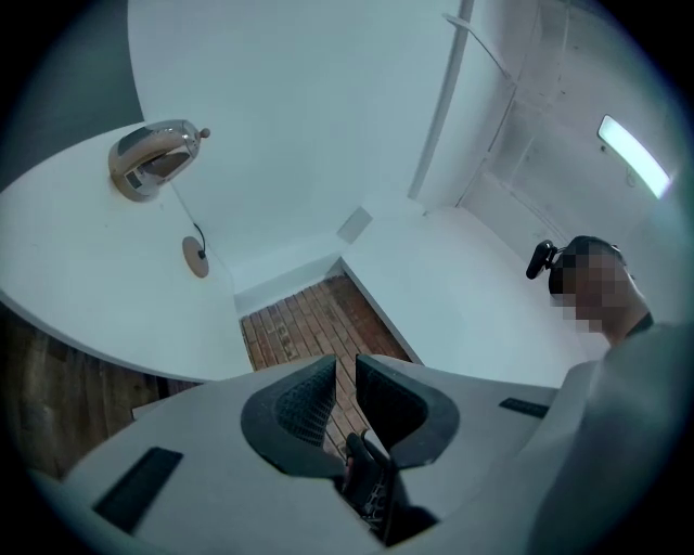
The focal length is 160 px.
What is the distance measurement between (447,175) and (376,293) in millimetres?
1170

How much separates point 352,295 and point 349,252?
276 mm

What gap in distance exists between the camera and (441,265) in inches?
41.15

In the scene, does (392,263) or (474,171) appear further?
(474,171)

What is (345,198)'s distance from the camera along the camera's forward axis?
0.890m

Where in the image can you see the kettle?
(151, 158)

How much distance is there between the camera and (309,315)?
91.6 cm

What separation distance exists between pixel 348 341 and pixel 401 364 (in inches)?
32.64

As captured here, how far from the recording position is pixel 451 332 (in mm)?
770

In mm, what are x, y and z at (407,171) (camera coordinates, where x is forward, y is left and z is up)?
(967, -408, 693)

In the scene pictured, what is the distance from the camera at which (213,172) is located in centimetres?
43.6

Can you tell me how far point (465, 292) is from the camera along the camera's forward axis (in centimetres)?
93.2

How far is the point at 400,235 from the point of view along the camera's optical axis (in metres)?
1.170

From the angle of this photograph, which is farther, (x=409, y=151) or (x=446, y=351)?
(x=409, y=151)

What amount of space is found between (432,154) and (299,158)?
0.864 m

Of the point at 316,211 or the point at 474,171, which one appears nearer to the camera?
the point at 316,211

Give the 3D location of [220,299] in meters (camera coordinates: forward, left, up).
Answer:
(0.555, 0.504, -0.104)

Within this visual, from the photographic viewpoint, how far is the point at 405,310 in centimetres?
82.8
